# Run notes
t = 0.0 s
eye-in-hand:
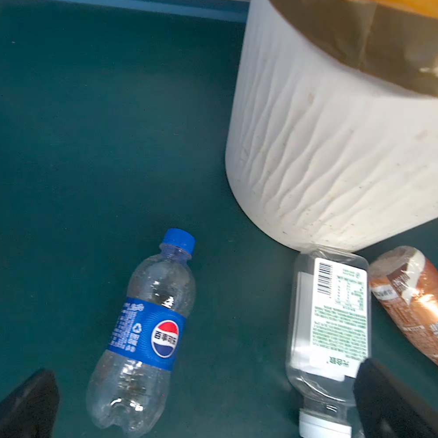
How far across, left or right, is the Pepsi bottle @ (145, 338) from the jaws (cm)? Approximately 4.0 centimeters left.
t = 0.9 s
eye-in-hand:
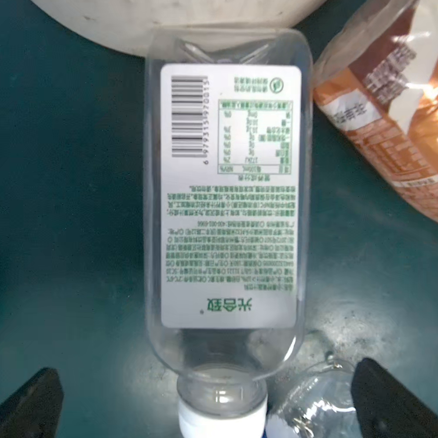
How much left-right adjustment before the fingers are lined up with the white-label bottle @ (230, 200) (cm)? 1.2 centimeters right, roughly.
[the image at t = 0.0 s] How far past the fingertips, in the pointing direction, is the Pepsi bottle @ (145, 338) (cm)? 10.2 centimeters or so.
